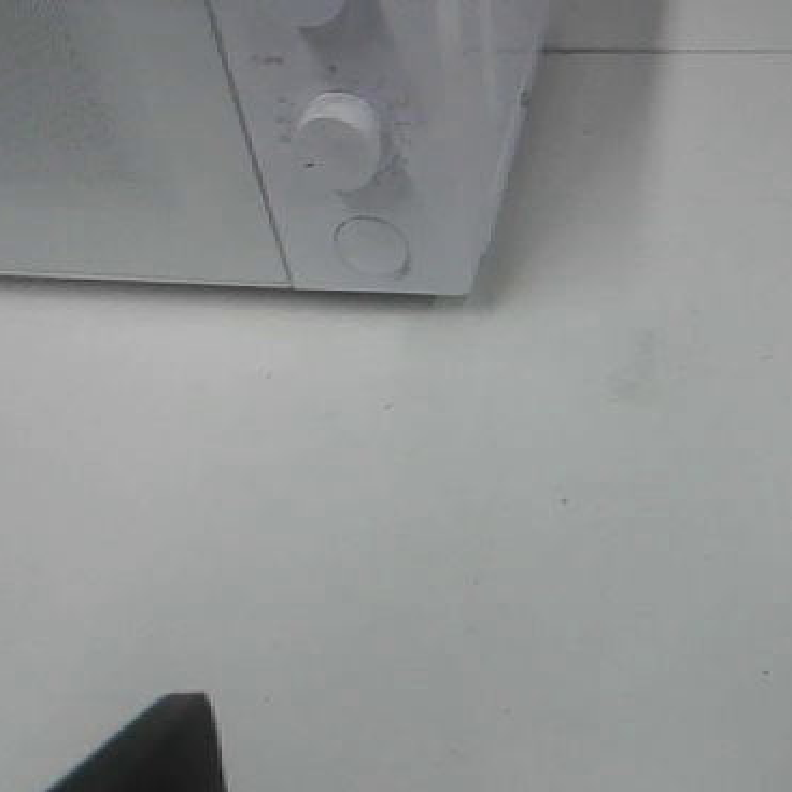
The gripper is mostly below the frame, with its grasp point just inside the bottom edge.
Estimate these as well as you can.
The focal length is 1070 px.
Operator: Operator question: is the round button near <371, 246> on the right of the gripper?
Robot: No
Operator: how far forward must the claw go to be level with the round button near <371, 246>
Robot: 0.415 metres
